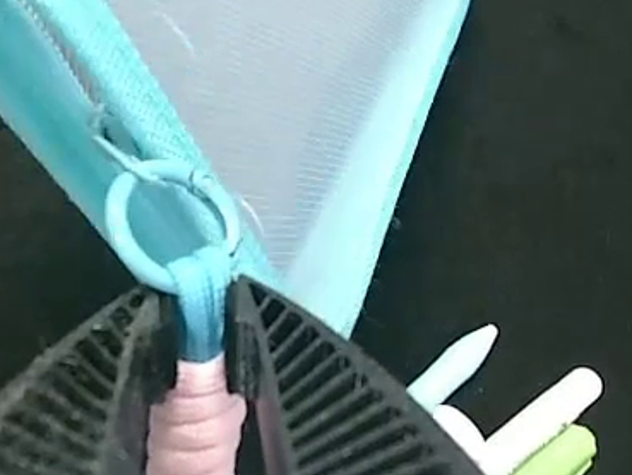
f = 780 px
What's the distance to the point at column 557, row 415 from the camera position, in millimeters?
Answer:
Estimated at 269 mm.
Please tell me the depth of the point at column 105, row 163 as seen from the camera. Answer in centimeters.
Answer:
Its depth is about 14 cm.
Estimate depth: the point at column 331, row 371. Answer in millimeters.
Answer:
That's 111 mm.
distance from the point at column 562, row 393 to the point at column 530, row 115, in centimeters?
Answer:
Looks like 11 cm.
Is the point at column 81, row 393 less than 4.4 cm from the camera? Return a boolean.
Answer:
false
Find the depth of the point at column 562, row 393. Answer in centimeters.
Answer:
Roughly 27 cm from the viewpoint.
